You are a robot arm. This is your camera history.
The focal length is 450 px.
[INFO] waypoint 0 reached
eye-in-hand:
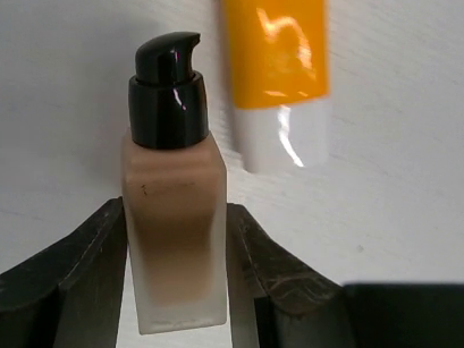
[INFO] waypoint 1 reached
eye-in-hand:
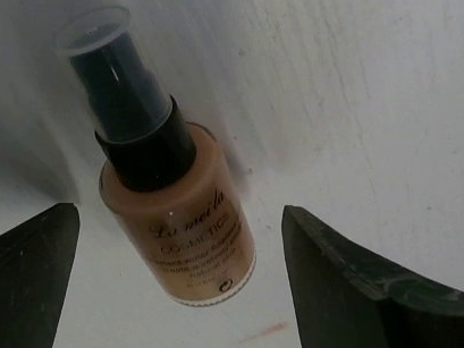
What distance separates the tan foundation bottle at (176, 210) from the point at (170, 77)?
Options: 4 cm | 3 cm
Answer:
4 cm
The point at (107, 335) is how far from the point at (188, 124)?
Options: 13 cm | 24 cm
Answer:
13 cm
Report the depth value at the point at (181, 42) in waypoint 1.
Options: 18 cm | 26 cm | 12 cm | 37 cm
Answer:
12 cm
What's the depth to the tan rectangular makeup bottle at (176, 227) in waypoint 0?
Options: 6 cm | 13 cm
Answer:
13 cm
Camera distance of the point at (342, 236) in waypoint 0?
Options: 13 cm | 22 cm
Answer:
22 cm
